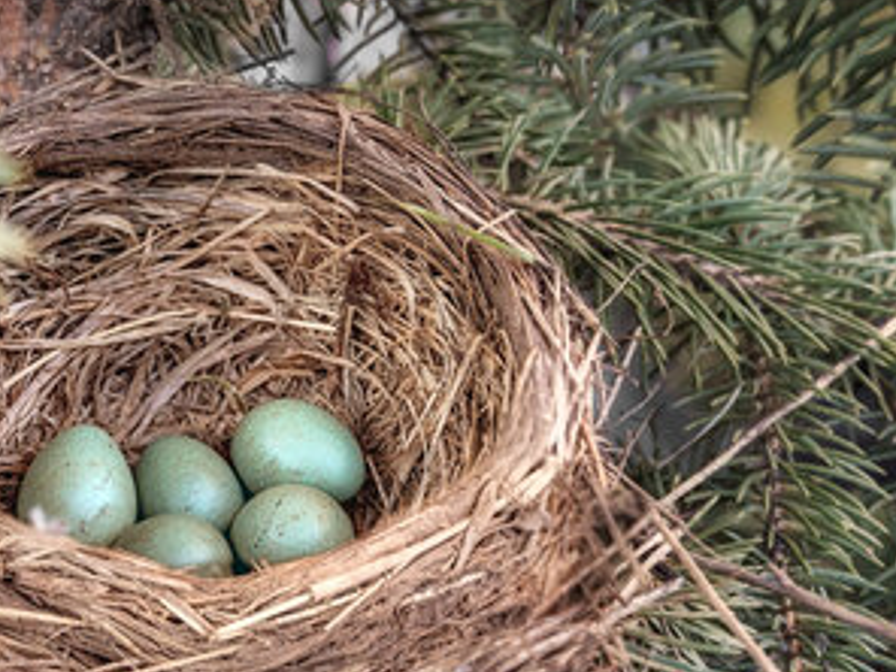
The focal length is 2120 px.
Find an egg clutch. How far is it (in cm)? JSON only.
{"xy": [204, 491], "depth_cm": 43.8}
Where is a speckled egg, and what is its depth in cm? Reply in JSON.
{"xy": [298, 449], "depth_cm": 43.6}
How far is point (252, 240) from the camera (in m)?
0.432
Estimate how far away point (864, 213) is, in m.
0.412
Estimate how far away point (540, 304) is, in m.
0.368
